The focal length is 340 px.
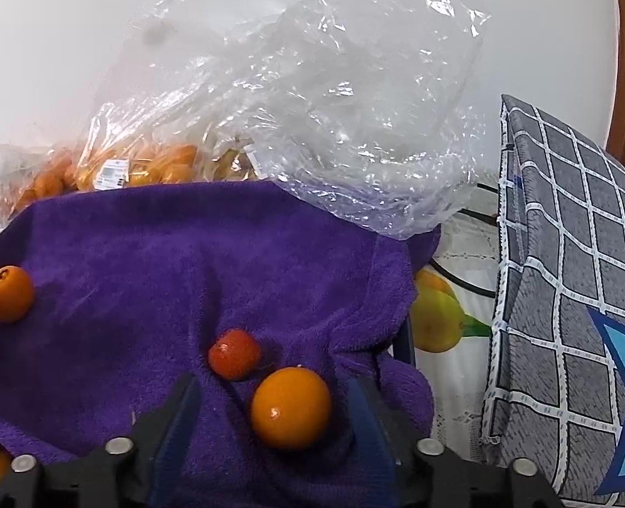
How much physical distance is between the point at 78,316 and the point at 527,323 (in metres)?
0.267

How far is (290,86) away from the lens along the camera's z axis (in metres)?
0.259

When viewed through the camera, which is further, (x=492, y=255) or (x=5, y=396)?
(x=492, y=255)

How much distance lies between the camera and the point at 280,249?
0.732ft

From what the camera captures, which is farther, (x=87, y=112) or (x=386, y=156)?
(x=87, y=112)

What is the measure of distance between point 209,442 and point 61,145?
20.13 inches

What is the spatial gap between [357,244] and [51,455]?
18.8cm

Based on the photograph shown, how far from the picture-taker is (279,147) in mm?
248

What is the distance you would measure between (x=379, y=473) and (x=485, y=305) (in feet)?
0.498

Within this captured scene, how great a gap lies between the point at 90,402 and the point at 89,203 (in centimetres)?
18.6

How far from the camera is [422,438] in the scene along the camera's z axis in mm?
75

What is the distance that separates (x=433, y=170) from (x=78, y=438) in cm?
25.3

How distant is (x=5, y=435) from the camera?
7.8cm

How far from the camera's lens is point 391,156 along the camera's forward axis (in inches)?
8.80

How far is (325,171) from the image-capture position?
0.229 meters

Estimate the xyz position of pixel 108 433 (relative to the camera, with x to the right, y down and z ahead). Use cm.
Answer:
(-9.3, 8.2, 11.8)

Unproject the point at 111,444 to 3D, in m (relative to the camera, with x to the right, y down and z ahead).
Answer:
(-0.049, 0.046, 0.062)

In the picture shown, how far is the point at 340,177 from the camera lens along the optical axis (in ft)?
0.732

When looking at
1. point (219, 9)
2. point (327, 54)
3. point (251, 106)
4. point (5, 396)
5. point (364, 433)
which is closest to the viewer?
point (364, 433)

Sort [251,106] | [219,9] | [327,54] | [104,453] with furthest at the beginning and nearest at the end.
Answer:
[219,9]
[251,106]
[327,54]
[104,453]

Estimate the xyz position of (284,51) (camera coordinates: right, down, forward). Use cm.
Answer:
(-1.9, -17.4, 25.0)

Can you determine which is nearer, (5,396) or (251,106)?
(5,396)

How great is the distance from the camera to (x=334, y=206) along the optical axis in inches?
8.12
